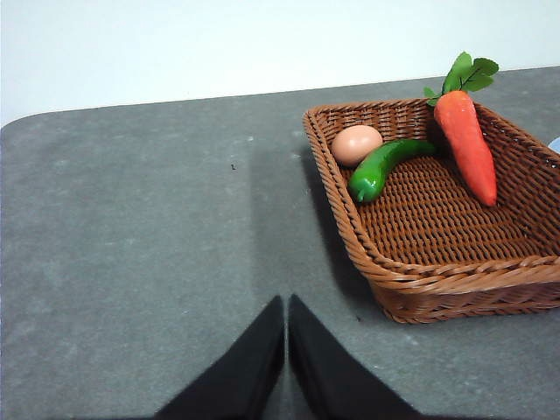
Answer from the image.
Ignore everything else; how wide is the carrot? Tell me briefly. About 0.032 meters.
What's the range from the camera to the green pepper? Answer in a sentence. I'd estimate 0.382 meters.
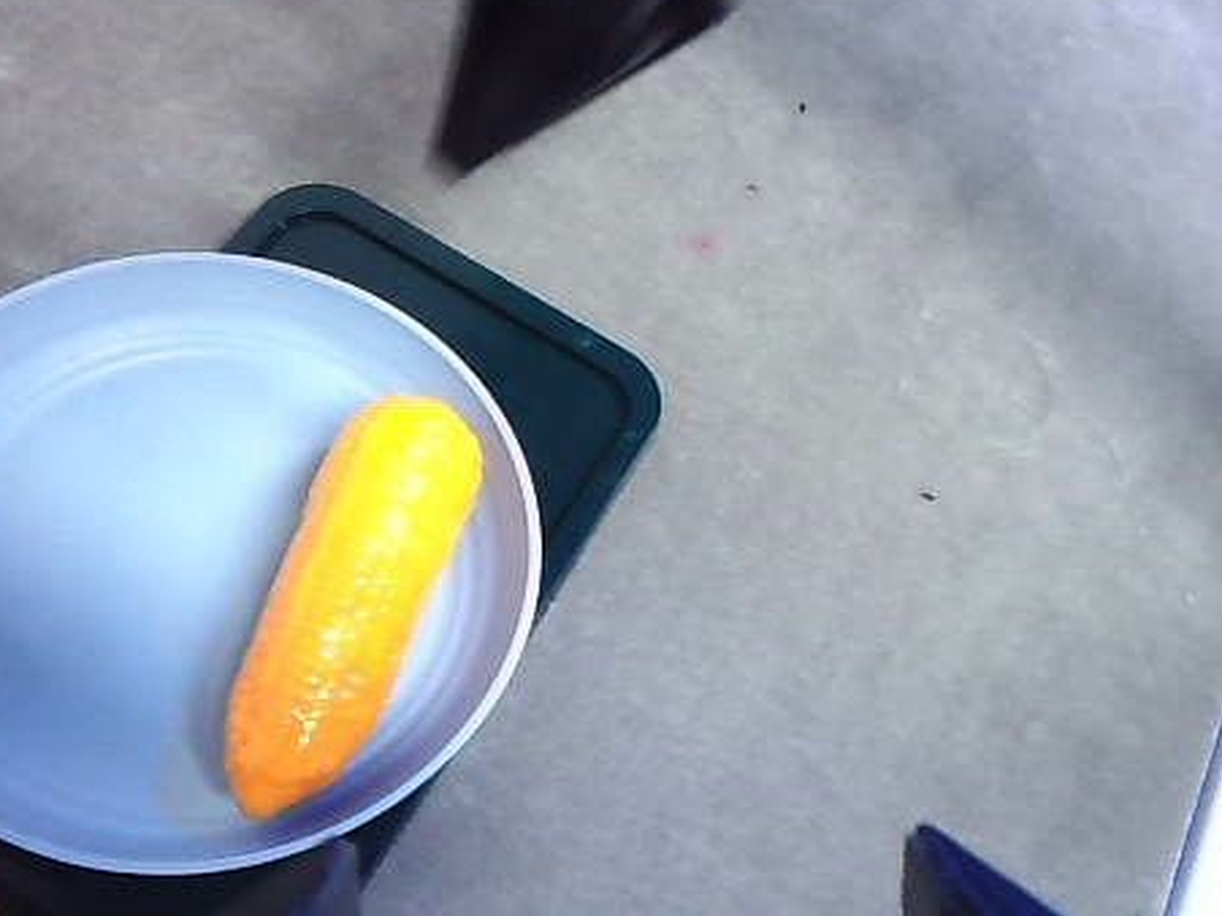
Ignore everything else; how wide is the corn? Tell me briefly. About 0.044 meters.
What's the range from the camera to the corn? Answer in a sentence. I'd estimate 0.361 meters.
